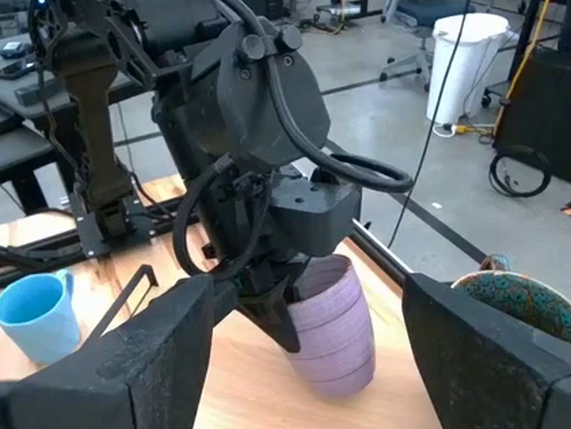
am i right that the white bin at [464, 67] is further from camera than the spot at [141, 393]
yes
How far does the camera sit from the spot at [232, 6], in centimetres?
25.9 centimetres or so.
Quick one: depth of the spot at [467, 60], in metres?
Looks like 2.695 metres.
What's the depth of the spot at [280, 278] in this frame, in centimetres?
The depth is 31.6 centimetres.
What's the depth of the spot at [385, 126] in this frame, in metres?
Depth: 3.017 metres.
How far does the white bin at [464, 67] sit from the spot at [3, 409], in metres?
The distance is about 3.053 metres.
